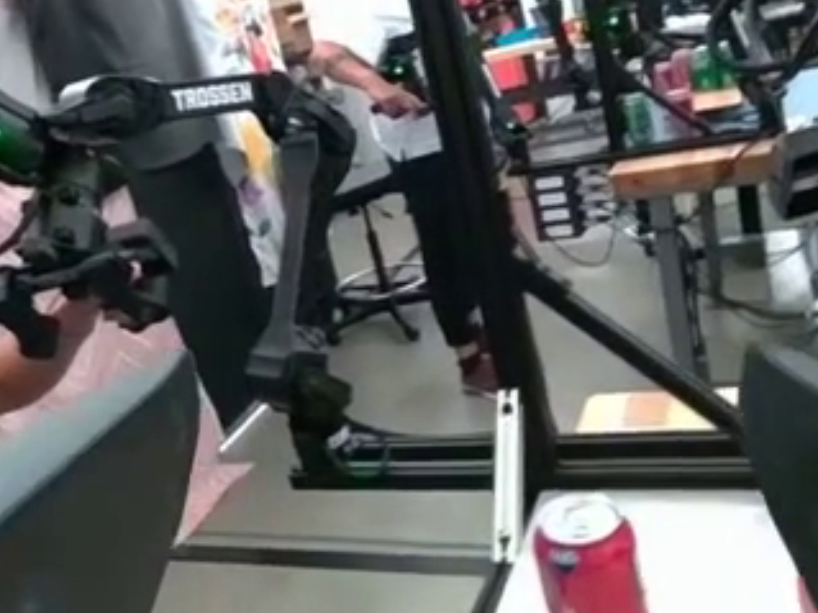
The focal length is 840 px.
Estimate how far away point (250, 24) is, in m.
3.373
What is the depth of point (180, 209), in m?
2.969
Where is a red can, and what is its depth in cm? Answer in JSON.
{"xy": [585, 555], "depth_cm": 50.5}
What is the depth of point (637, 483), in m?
0.753
